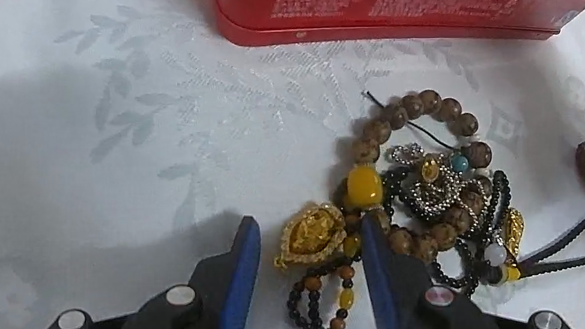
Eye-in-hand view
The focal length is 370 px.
The gold pendant at pixel column 315, row 233 measures 23 mm across.
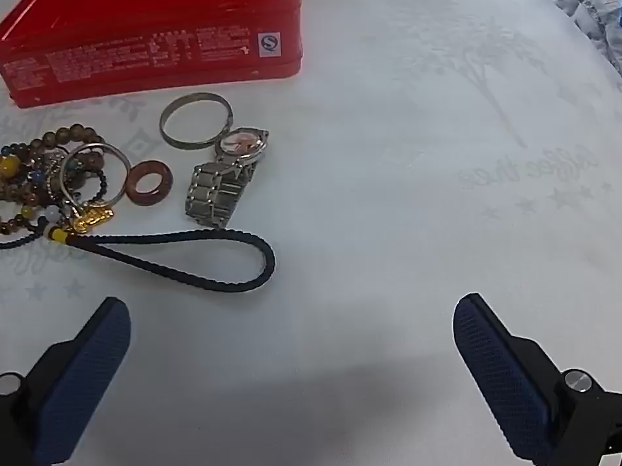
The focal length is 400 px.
The silver watch measures 25 mm across.
